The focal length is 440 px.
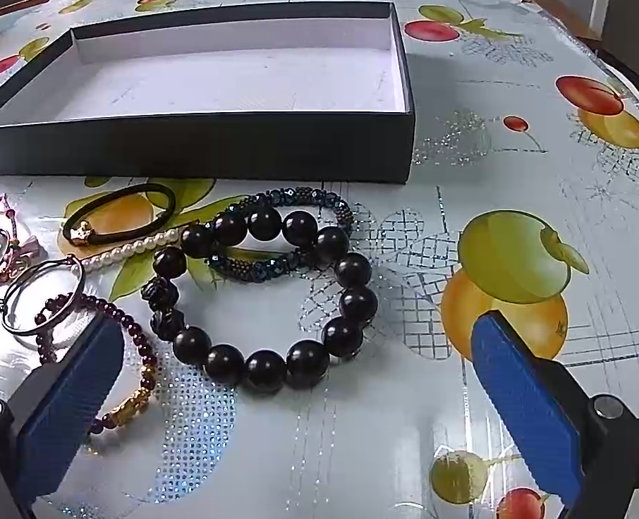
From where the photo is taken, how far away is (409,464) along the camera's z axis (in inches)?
5.10

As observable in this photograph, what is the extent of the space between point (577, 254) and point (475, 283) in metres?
0.057

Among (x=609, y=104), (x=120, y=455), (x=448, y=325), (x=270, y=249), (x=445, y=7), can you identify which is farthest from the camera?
(x=445, y=7)

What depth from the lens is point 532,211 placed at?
0.649 feet

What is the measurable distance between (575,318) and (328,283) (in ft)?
0.350

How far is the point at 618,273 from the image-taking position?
17.0cm

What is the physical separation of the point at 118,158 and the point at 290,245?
0.369 feet

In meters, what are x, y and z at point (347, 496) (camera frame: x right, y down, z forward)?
(0.010, 0.076, 0.124)

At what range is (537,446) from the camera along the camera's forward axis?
0.077 metres

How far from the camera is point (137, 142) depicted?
206 millimetres

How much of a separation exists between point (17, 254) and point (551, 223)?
0.269 meters

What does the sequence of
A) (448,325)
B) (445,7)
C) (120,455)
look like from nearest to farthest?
(120,455) < (448,325) < (445,7)

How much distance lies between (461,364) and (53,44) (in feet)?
1.267

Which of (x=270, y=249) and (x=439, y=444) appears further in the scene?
(x=270, y=249)

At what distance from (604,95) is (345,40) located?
0.707 feet

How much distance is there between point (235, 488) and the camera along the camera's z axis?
4.95 inches

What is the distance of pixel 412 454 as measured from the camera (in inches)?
5.18

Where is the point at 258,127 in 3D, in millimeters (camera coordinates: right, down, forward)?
(-28, -61, 193)

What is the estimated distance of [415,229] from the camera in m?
0.195

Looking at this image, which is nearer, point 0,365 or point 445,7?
point 0,365

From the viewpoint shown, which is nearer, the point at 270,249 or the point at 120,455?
the point at 120,455

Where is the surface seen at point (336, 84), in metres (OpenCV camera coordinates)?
(0.013, -0.117, 0.276)

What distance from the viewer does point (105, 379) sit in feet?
0.318
